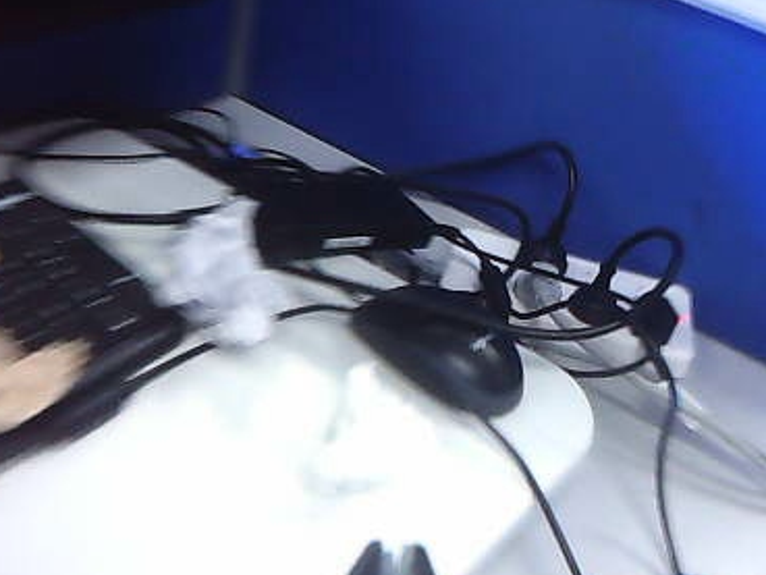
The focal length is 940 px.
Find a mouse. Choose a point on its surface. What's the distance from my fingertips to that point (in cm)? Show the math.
Where the fingertips would meet: pixel (394, 554), depth: about 9.5 cm
Mouse: pixel (466, 366), depth: about 51.1 cm
Forward = object depth - fingertip depth = 51.1 - 9.5 = 41.6 cm
Right of the fingertips: about -0.2 cm
Down from the fingertips: about 6.5 cm
Straight-line distance = sqrt(forward^2 + right^2 + down^2) = sqrt(41.6^2 + (-0.2)^2 + 6.5^2) = 42.1 cm
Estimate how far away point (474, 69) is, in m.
0.77
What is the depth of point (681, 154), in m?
0.70
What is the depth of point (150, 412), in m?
0.47
